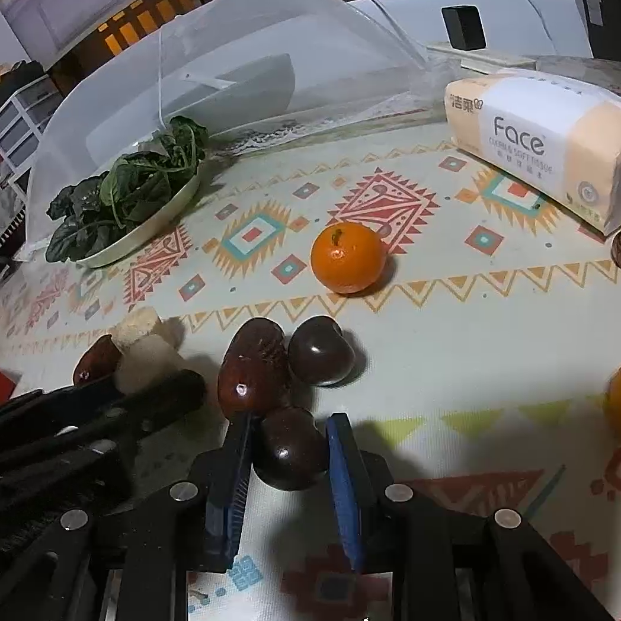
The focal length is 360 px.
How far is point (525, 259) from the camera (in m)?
0.153
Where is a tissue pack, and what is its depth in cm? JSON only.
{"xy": [557, 147], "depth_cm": 13.2}
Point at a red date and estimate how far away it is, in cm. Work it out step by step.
Position in the image: (252, 372)
Endpoints: (218, 373), (288, 361)
Span in the image = √((288 - 218)² + (373 - 361)²) = 71 px
True span ≈ 2.8 cm
Depth = focal length · true span / span in the image = 360 · 2.8 / 71 = 14.2 cm
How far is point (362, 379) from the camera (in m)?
0.151
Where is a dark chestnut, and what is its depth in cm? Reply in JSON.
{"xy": [290, 448], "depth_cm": 10.4}
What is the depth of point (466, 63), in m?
0.345
